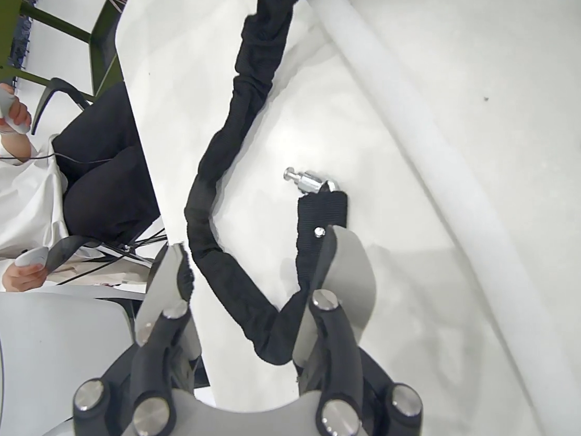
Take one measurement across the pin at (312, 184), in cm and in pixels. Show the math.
Real size ≈ 4.3 cm
Opposite edges: (283, 177), (337, 190)
Size in the image = √((337 − 283)² + (190 − 177)²) = 56 px
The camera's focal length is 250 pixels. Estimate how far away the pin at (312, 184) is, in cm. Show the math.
Depth = focal length × real size ÷ size in the image = 250 × 4.3 ÷ 56 = 19.2 cm
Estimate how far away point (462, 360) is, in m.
0.131
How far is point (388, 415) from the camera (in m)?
0.061
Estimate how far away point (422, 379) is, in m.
0.145
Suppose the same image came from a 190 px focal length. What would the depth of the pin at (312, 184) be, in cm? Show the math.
Depth = focal length × real size ÷ size in the image = 190 × 4.3 ÷ 56 = 14.6 cm
